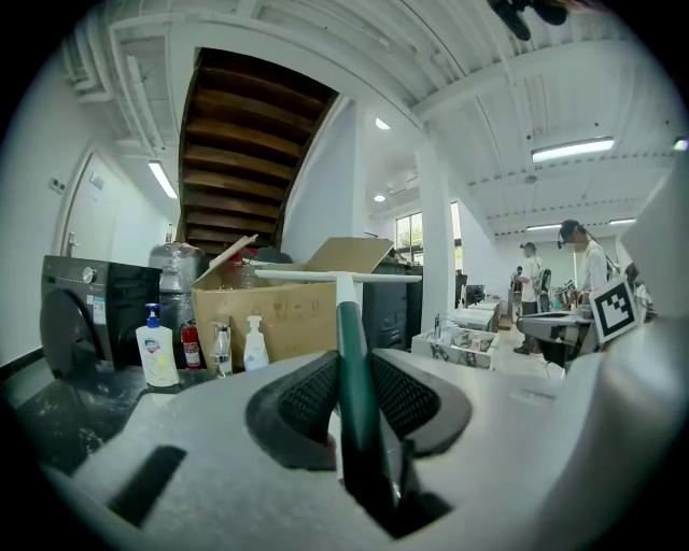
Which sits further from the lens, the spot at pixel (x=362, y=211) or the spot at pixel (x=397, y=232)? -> the spot at pixel (x=397, y=232)
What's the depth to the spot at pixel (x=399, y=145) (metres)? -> 3.48 m
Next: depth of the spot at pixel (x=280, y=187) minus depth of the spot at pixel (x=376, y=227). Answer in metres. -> -5.51 m
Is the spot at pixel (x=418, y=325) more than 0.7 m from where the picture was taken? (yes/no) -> yes
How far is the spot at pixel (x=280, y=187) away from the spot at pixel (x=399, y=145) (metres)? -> 3.61 m
